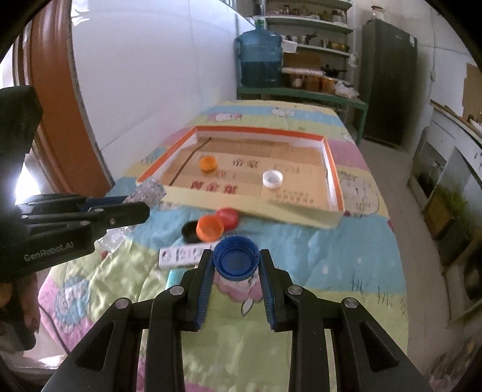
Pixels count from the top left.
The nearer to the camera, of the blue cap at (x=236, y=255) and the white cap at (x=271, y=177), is the blue cap.
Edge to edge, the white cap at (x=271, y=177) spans 31 millimeters.
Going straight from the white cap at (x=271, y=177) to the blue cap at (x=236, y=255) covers 187 millimeters.
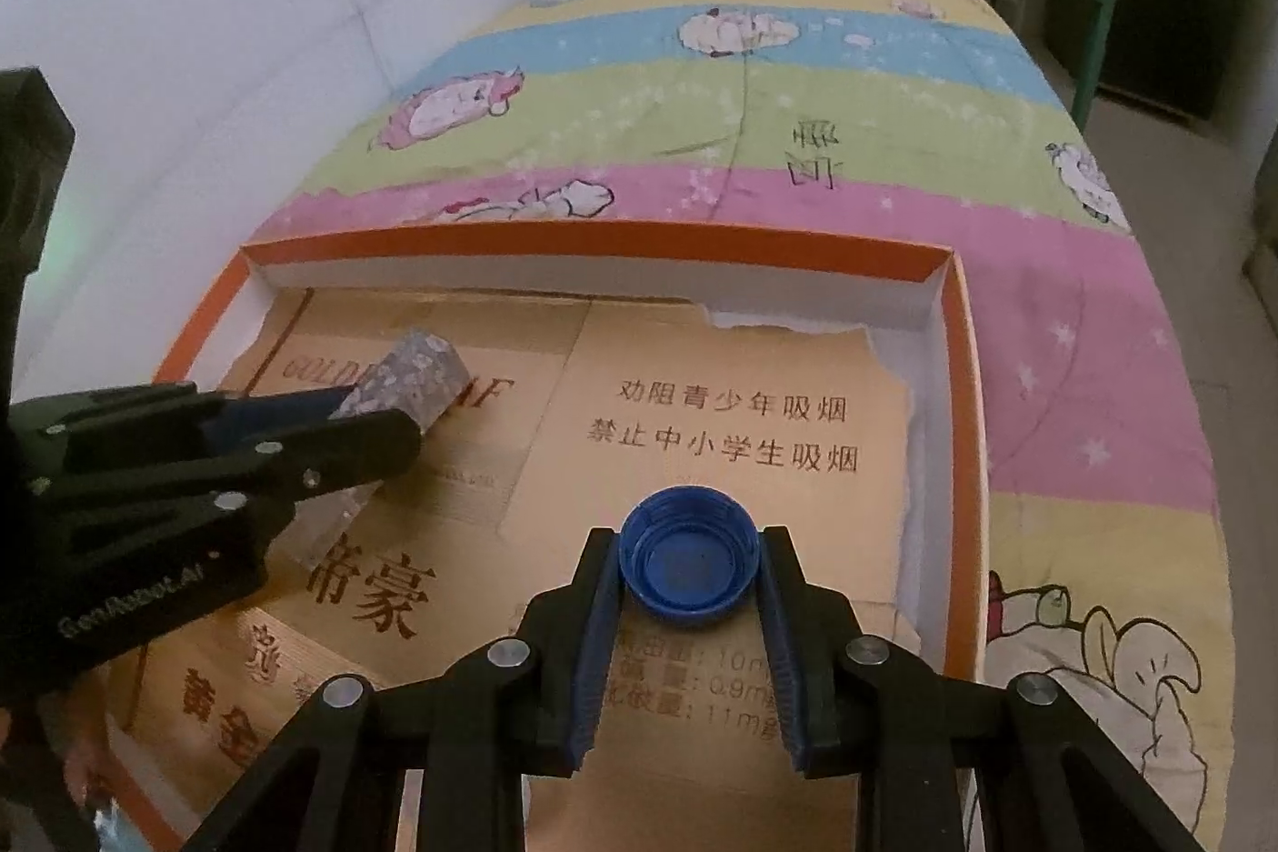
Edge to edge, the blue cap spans 30 millimeters.
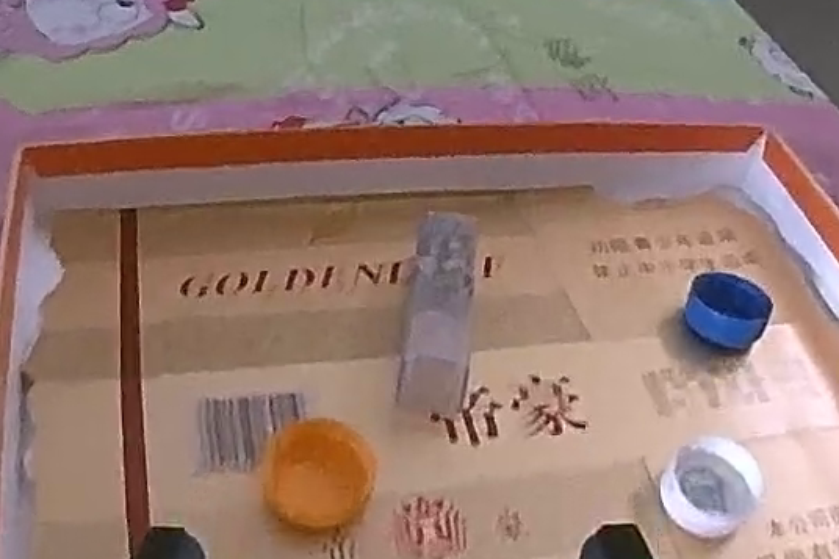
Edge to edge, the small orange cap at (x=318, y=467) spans 30 millimeters.
